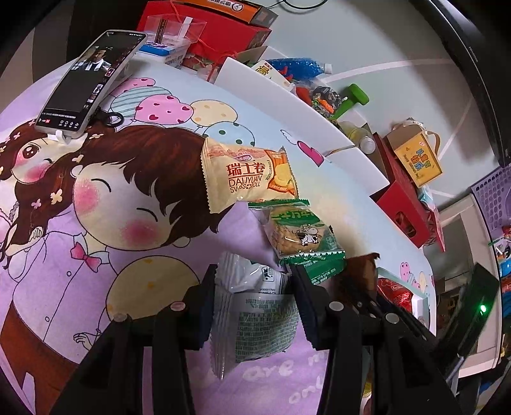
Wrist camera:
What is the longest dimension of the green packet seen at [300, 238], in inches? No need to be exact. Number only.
3
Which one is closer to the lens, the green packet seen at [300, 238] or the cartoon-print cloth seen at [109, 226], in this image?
cartoon-print cloth
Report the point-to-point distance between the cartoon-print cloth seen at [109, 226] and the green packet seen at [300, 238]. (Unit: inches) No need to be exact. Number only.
6
